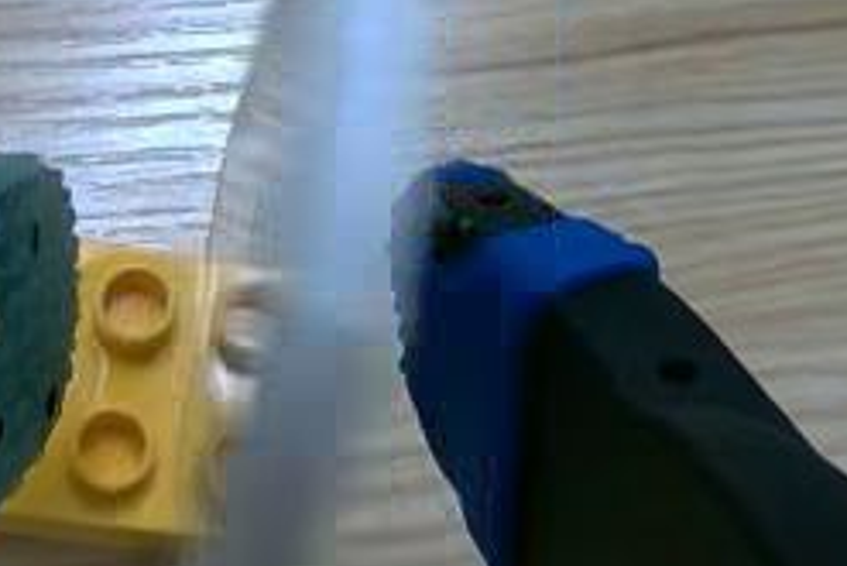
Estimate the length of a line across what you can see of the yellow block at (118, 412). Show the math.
Physical size ≈ 3.6 cm
Edges: (103, 544), (138, 248)
Size in pixels = √((138 - 103)² + (544 - 248)²) = 298 px
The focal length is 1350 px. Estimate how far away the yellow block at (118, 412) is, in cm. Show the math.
Distance = focal length × physical size / size in pixels = 1350 × 3.6 / 298 = 16.3 cm
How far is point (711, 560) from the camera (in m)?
0.065
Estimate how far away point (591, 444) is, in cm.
7.8
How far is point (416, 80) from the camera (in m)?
0.207
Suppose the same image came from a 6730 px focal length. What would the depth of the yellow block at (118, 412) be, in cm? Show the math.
Distance = focal length × physical size / size in pixels = 6730 × 3.6 / 298 = 81.3 cm
